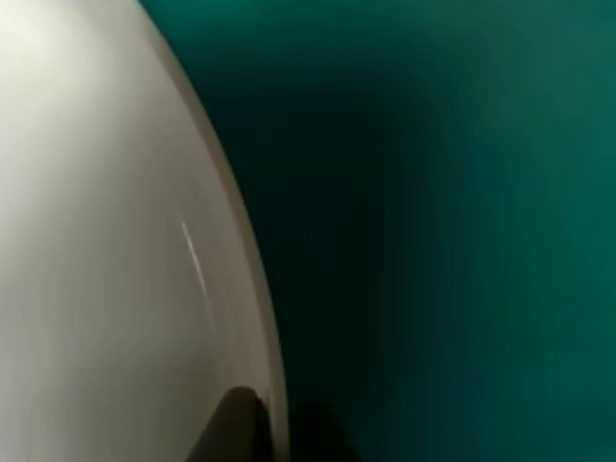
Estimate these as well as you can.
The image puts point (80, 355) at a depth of 104 mm.
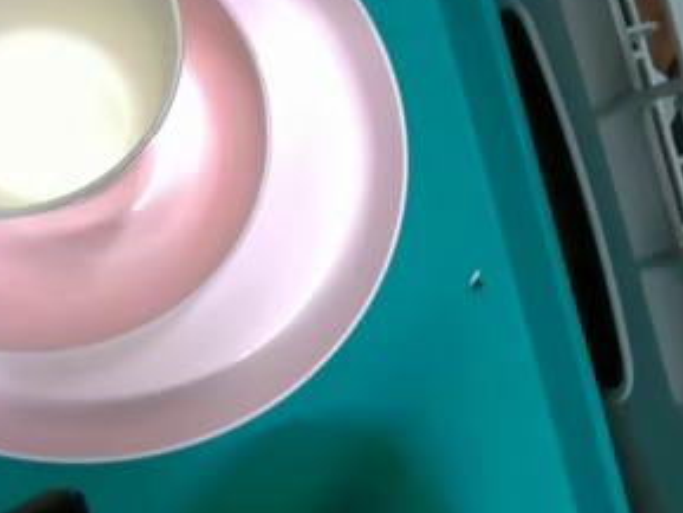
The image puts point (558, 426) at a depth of 291 mm.
